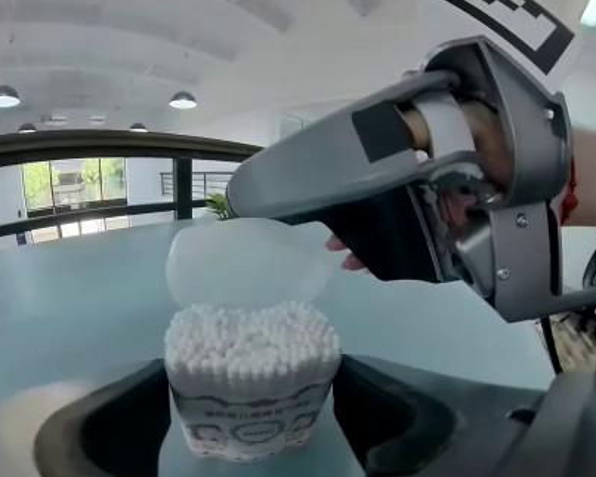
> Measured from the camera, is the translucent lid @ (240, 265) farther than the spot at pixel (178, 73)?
no
